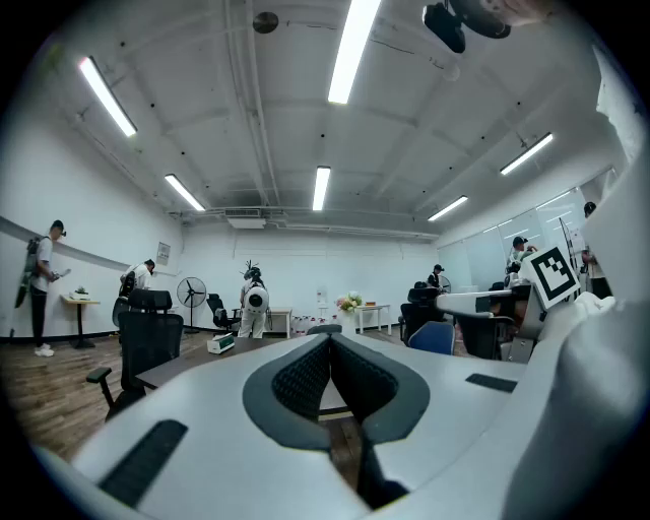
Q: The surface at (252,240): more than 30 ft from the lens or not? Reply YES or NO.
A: NO
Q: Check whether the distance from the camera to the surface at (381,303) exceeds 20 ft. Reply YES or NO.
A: NO
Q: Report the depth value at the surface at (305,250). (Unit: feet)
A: roughly 13.3 ft
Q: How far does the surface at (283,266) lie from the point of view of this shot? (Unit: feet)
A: roughly 12.6 ft
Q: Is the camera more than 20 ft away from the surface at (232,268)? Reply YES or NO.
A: NO
